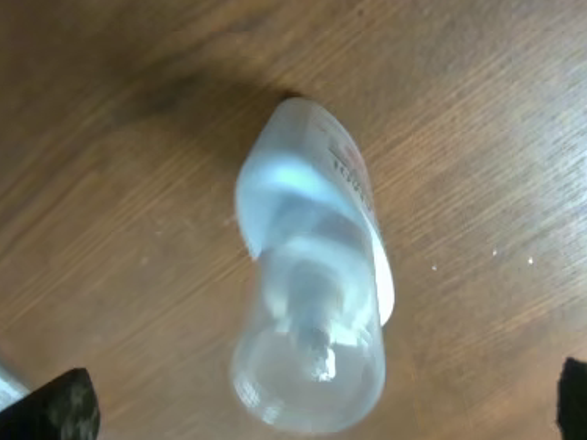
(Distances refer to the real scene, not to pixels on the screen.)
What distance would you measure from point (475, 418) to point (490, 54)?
0.19 m

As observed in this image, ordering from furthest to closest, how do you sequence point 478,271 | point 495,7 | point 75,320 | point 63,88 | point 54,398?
point 75,320 > point 478,271 > point 63,88 > point 495,7 > point 54,398

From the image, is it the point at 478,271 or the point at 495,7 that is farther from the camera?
the point at 478,271

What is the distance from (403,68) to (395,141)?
31 mm

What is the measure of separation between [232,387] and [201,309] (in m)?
0.05

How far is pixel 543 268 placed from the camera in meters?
0.24

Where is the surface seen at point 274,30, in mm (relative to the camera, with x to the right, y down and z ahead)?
(-7, -77, 205)

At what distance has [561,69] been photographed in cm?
20.2

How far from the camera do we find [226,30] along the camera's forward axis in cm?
20.6

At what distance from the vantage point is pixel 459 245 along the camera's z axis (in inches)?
9.26

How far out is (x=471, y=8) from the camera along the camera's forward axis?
19.6 centimetres

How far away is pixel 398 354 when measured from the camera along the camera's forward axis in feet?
0.86

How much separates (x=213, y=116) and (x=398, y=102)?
0.260ft

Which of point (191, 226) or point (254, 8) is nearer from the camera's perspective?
point (254, 8)

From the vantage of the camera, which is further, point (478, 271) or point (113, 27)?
point (478, 271)

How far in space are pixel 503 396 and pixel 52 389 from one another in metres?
0.24

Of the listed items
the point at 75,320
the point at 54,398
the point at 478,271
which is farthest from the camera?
the point at 75,320

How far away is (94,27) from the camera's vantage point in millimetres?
209

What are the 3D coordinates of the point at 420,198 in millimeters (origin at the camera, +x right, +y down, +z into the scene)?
(57, -10, 228)

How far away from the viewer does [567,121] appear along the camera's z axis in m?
0.21

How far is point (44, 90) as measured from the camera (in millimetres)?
220

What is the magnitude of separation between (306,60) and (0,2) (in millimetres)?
127

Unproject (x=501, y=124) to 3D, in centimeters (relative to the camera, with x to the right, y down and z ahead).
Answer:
(8.9, -4.1, 21.3)
